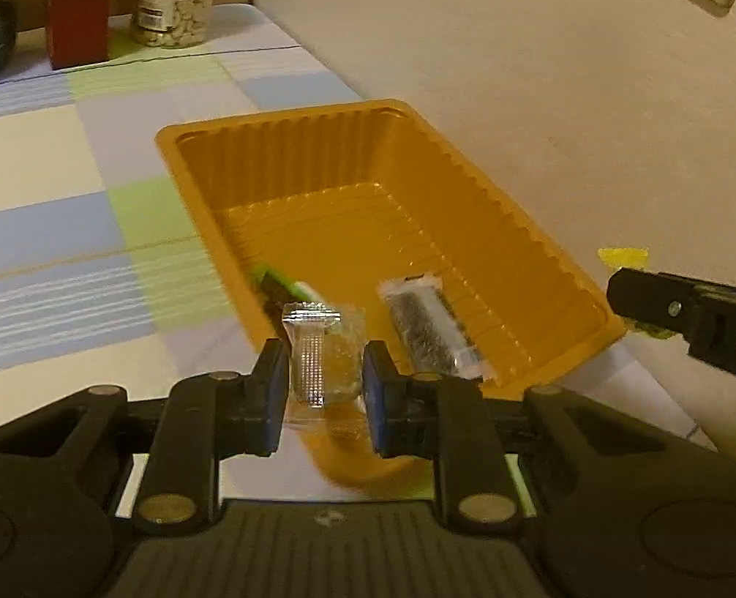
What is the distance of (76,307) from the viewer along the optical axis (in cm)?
31.6

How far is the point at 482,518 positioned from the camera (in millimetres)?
64

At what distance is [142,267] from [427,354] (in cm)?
19.7

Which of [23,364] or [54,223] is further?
[54,223]

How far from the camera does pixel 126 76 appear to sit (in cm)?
50.7

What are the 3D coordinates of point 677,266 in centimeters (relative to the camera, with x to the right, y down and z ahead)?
(22.2, -1.6, 34.8)

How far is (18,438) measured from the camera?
7.4 centimetres

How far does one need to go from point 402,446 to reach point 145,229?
326 millimetres

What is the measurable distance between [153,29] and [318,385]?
1.855 ft

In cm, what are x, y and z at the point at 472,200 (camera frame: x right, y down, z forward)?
(7.8, -7.2, 39.7)

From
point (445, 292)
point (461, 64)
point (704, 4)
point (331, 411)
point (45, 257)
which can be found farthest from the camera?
point (461, 64)

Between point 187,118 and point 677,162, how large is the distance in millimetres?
420

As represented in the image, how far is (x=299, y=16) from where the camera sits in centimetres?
62.6

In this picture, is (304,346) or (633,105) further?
(633,105)

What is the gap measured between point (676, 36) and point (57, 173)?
476mm

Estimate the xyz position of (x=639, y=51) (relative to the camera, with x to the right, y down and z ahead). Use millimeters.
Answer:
(190, -161, 315)

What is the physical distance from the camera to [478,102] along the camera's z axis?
0.450 m

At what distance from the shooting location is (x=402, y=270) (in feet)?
1.329

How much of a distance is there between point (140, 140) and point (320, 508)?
0.453m

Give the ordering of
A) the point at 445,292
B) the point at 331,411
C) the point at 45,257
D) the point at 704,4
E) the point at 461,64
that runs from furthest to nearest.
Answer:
the point at 461,64 > the point at 445,292 > the point at 45,257 > the point at 704,4 > the point at 331,411

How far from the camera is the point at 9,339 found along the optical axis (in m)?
0.285

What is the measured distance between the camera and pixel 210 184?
383 millimetres

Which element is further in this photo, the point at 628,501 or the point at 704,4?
the point at 704,4
